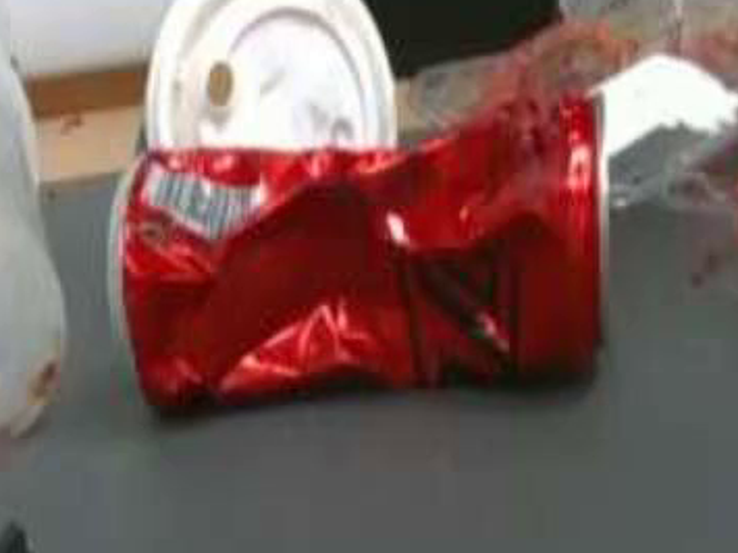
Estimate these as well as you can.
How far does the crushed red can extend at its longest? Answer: That's around 0.129 metres.
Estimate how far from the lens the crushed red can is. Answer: The depth is 0.272 metres.
